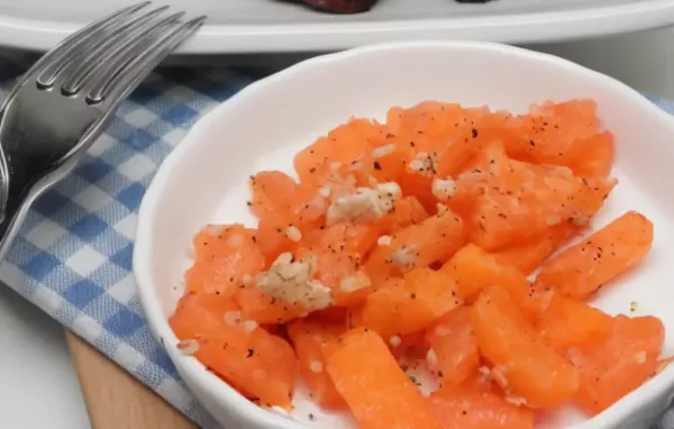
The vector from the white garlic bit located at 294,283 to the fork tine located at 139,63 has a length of 9.9 centimeters.
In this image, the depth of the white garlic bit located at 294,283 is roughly 27.8 centimeters.
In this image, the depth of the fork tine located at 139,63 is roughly 35.3 centimeters.
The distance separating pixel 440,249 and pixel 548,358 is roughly 3.4 centimeters.
